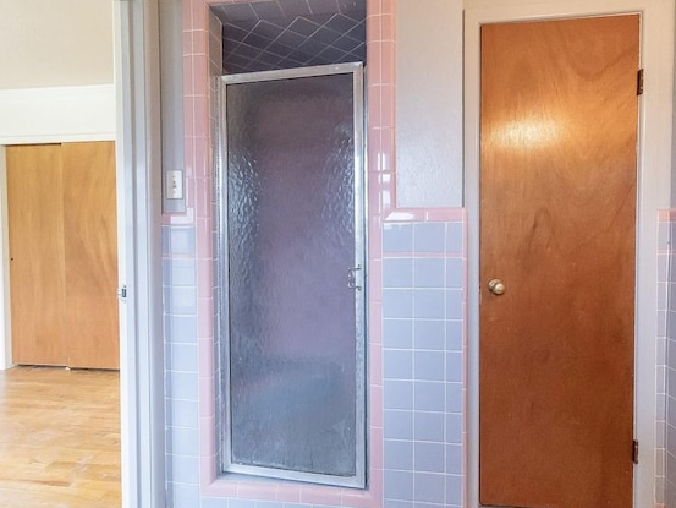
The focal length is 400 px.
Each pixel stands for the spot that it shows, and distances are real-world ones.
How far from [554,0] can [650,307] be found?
1185mm

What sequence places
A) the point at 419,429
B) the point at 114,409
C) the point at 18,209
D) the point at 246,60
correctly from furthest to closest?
the point at 18,209
the point at 114,409
the point at 246,60
the point at 419,429

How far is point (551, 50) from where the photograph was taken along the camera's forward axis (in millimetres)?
1465

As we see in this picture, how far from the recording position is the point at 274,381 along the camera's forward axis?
5.31ft

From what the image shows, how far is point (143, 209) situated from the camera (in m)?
1.43

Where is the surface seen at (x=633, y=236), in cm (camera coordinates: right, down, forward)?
(109, -6, 145)

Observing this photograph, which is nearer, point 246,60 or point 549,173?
point 549,173

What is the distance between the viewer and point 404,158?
1.39m

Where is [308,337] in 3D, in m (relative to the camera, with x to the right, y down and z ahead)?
(-0.11, 0.33, 1.58)

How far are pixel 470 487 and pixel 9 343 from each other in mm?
3677

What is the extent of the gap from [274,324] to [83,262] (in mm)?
2406

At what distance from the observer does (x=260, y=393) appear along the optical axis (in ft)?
5.35

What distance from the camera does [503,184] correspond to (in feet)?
4.95

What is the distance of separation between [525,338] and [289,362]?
0.92m

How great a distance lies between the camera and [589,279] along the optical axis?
1476 millimetres

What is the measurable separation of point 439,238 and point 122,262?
3.66 feet

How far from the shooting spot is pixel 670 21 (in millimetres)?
1396

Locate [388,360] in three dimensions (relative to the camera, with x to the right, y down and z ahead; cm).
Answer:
(18, 38, 142)

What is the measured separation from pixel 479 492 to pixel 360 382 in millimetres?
654

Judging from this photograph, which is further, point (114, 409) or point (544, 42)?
point (114, 409)

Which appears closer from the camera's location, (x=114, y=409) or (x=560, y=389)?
(x=560, y=389)

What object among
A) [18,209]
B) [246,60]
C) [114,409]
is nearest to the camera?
[246,60]

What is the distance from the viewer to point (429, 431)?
1393 millimetres
